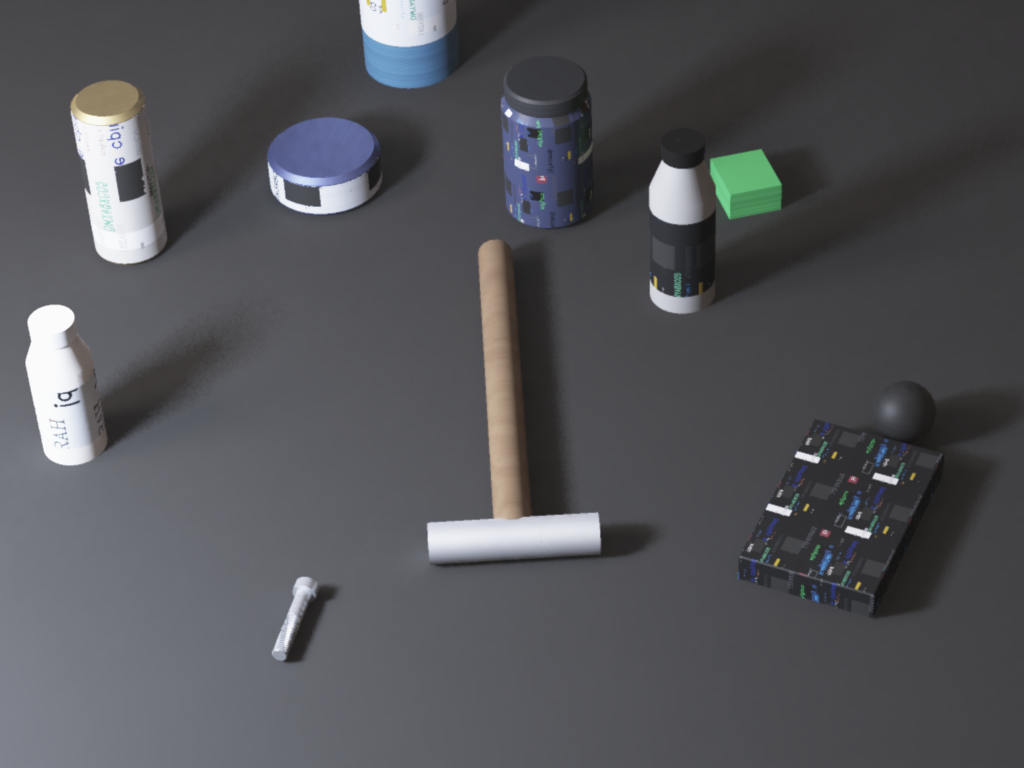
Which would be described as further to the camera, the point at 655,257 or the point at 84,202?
the point at 84,202

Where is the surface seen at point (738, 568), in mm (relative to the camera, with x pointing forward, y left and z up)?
(1694, -144, -117)

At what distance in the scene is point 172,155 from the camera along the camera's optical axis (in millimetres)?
2069

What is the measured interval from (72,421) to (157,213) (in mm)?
230

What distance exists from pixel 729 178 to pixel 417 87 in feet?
0.949

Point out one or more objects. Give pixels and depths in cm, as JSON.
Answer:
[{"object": "can", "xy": [119, 172], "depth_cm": 190.8}, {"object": "box", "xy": [841, 518], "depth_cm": 170.9}]

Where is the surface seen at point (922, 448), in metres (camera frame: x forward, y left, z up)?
(1.755, -0.270, -0.042)

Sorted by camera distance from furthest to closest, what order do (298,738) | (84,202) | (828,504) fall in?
(84,202)
(828,504)
(298,738)

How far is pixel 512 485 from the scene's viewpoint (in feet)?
5.702

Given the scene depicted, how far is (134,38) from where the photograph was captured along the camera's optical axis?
86.36 inches

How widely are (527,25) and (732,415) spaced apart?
503 millimetres

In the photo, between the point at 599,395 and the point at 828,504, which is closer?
the point at 828,504

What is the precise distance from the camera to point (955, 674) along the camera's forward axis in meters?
1.633

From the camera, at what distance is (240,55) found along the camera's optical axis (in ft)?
7.116

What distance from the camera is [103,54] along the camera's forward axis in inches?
85.74

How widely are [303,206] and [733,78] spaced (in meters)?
0.370

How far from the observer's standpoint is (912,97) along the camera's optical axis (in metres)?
2.089

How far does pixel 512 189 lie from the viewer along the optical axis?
6.452 ft
